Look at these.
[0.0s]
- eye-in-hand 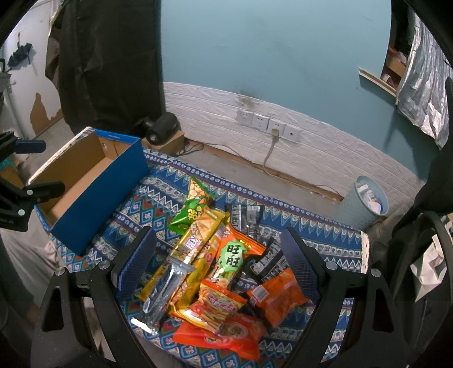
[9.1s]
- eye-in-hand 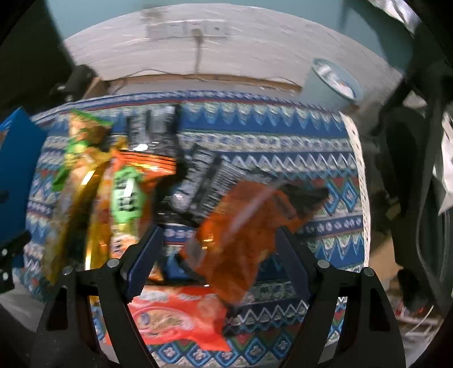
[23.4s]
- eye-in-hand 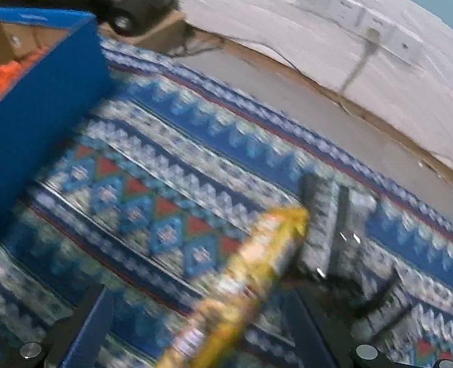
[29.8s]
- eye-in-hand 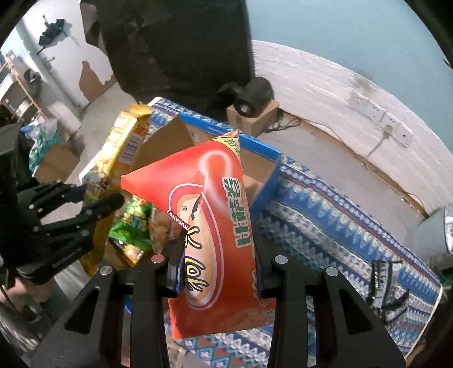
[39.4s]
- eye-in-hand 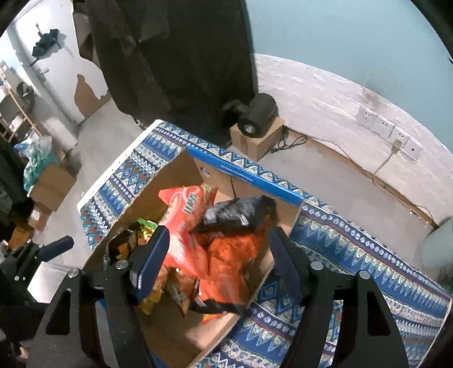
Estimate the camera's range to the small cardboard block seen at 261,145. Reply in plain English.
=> About 79.9 cm from the camera.
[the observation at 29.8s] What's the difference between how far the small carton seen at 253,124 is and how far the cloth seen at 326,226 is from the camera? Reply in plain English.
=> 51.0 cm.
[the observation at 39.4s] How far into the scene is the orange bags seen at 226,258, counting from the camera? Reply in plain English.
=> Maybe 20.8 cm.
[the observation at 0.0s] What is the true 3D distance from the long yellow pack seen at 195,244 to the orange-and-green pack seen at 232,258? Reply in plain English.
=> That's roughly 7.0 cm.
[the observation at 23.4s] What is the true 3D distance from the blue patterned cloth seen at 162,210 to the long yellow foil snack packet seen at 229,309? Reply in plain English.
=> Roughly 11.6 cm.
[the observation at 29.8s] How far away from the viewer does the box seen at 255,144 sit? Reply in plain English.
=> Close to 25.8 cm.
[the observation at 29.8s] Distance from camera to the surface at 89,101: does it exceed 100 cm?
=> Yes
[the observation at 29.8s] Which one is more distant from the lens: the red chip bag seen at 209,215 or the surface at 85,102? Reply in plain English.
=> I think the surface at 85,102.
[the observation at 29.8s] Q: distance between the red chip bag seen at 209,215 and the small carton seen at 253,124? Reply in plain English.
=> ~77.5 cm
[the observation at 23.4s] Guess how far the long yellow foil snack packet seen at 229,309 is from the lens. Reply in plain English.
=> 22.0 cm, roughly.
